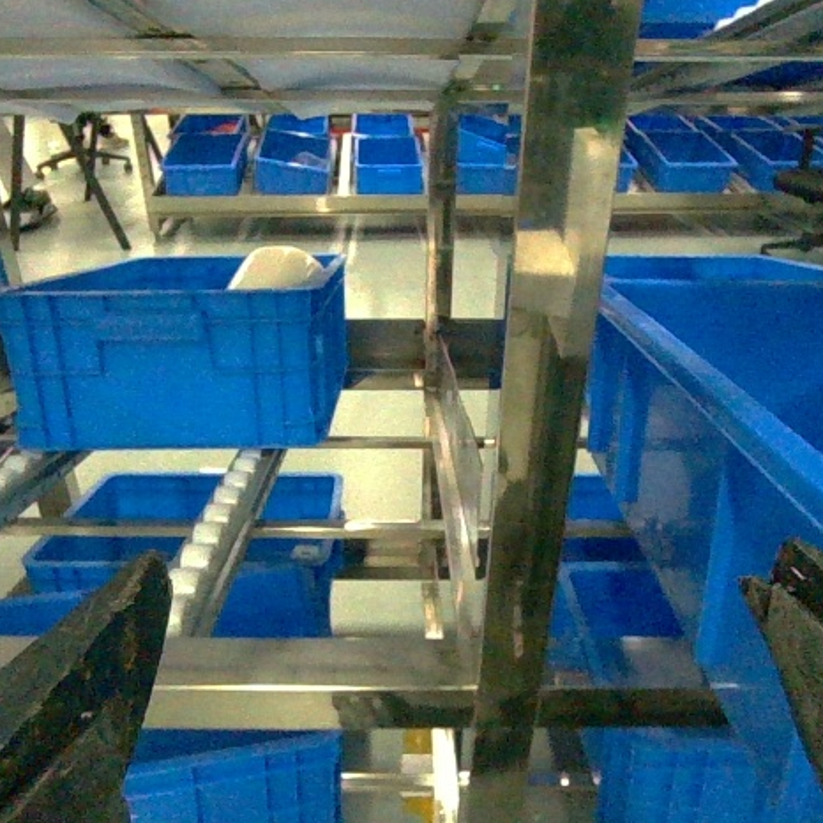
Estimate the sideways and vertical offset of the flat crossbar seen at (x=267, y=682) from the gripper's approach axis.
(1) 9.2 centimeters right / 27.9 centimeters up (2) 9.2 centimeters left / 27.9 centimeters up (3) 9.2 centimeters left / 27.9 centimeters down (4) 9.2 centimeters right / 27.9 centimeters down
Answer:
(3)
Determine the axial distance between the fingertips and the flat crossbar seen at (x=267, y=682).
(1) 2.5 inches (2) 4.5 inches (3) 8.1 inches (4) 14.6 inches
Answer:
(3)
